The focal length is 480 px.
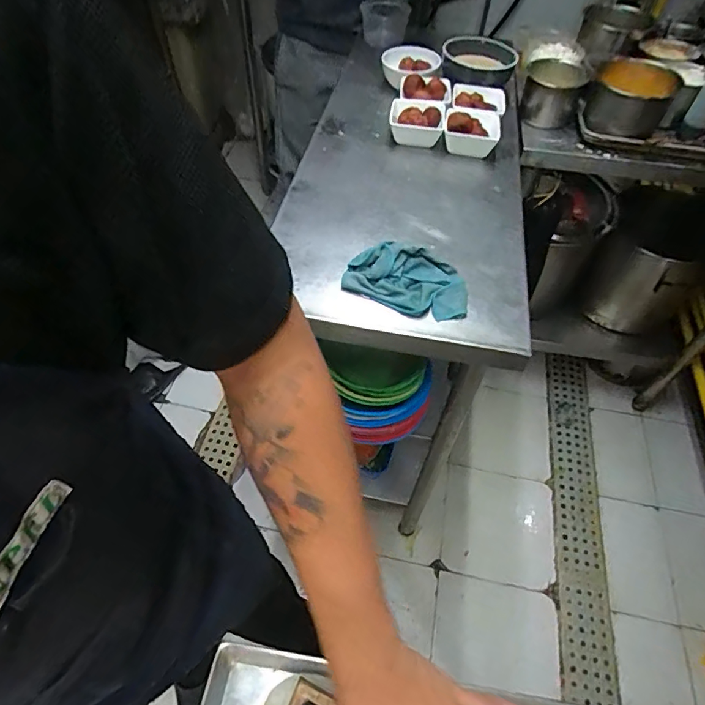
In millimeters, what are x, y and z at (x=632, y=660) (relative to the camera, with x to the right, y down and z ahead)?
(674, 741, 1153)

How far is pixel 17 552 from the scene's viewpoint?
22.6 centimetres

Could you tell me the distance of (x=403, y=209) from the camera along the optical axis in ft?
2.46

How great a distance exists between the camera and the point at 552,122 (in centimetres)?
102.3

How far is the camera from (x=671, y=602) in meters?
1.21

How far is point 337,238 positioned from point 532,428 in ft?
3.59

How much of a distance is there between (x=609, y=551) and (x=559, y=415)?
1.388ft

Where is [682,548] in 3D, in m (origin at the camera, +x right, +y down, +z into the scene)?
(0.891, 0.529, 1.296)

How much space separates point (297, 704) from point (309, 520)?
0.21m

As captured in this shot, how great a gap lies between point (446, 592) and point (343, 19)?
1430 millimetres

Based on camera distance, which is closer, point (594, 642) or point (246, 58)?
point (594, 642)

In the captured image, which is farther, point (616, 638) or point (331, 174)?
point (616, 638)

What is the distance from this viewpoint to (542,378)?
1625mm

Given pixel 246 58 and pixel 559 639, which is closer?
pixel 559 639

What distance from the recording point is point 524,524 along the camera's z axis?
4.422 feet

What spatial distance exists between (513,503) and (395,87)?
1120 millimetres

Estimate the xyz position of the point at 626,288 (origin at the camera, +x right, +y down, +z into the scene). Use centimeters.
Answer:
(78.4, -18.3, 137.2)

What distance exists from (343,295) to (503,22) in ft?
6.62

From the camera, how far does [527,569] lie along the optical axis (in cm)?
127.6

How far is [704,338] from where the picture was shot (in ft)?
4.61

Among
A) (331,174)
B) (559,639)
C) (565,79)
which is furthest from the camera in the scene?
(559,639)

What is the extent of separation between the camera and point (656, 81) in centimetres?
86.3

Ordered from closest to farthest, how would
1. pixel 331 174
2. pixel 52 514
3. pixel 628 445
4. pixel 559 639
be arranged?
pixel 52 514, pixel 331 174, pixel 559 639, pixel 628 445
